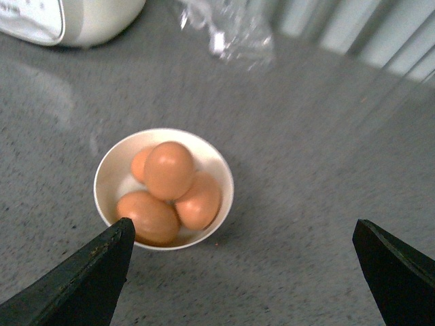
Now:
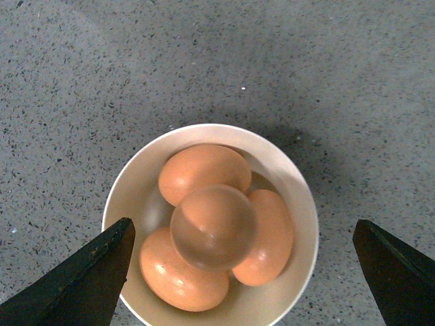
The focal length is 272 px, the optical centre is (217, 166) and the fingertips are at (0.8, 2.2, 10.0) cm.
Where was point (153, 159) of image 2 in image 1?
[128, 150]
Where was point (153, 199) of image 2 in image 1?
[127, 178]
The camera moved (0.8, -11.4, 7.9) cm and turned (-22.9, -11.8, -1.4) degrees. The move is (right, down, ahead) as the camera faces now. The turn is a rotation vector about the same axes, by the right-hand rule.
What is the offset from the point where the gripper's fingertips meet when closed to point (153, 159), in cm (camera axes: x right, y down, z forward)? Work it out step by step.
In image 1: (128, 150)
Lens distortion: small
Corrected for the turn = (128, 150) rotated by (22.9, 11.8, 1.4) degrees = (183, 33)
Shift in y = 33 - 159 = -126 px
Pixels from centre = 33 - 166 = -133 px
Depth = (focal length * move down - pixels from centre * move ahead) / shift = (272 * (-11.4) - (-133) * 7.9) / (-126) = (-3100.8 - (-1050.7)) / (-126) = -2050.1 / (-126) = 16.3 cm
Right of the camera = (x - centre x) * depth / focal length = (153 - 217) * 16.3 / 272 = -3.8 cm
Down from the camera = (y - centre y) * depth / focal length = (159 - 166) * 16.3 / 272 = -0.4 cm
From the fingertips = (right, down, depth) - fingertips = (-3.8, -0.4, 16.3) - (0.8, 2.2, 10.0) = (-4.6, -2.6, 6.3) cm
Between the fingers? no
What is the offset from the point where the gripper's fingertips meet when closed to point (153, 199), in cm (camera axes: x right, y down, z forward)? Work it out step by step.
In image 1: (127, 178)
Lens distortion: small
Corrected for the turn = (127, 178) rotated by (22.9, 11.8, 1.4) degrees = (184, 65)
Shift in y = 65 - 199 = -134 px
Pixels from centre = 65 - 166 = -101 px
Depth = (focal length * move down - pixels from centre * move ahead) / shift = (272 * (-11.4) - (-101) * 7.9) / (-134) = (-3100.8 - (-797.9)) / (-134) = -2302.9 / (-134) = 17.2 cm
Right of the camera = (x - centre x) * depth / focal length = (153 - 217) * 17.2 / 272 = -4.0 cm
Down from the camera = (y - centre y) * depth / focal length = (199 - 166) * 17.2 / 272 = 2.1 cm
From the fingertips = (right, down, depth) - fingertips = (-4.0, 2.1, 17.2) - (0.8, 2.2, 10.0) = (-4.8, -0.1, 7.2) cm
Between the fingers? no
